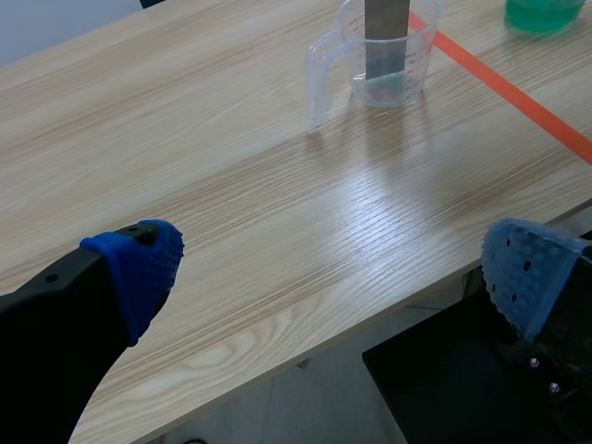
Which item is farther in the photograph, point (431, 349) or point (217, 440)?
point (217, 440)

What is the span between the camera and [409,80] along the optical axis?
1.233 feet

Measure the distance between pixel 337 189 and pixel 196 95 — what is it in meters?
0.226

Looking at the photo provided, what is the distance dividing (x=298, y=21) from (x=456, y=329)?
0.443 m

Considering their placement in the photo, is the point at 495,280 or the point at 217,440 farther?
the point at 217,440

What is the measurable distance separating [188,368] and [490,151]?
310 mm

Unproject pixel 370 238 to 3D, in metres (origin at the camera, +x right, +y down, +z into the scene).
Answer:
(0.061, 0.014, 0.328)

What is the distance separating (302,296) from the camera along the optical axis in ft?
1.020

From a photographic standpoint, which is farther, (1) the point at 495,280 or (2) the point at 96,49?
(2) the point at 96,49

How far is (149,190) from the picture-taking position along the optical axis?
401 mm

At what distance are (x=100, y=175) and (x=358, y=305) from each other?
0.304 metres

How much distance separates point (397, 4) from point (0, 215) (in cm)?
44.0

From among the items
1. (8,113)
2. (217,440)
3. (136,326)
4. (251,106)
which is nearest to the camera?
(136,326)

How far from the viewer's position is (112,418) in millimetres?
284

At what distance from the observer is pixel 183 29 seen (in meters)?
0.563

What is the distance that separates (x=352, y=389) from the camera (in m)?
0.929

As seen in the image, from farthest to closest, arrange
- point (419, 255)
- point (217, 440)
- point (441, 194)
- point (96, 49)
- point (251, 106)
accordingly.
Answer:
point (217, 440) > point (96, 49) > point (251, 106) > point (441, 194) > point (419, 255)

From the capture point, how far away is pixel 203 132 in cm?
43.4

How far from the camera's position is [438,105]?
39.6cm

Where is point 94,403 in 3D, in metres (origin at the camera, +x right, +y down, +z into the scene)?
(-0.146, 0.132, 0.291)

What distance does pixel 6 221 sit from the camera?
0.412 meters

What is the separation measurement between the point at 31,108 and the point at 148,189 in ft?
0.832

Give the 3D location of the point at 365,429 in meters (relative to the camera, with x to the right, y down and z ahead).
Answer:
(0.153, 0.458, 0.880)
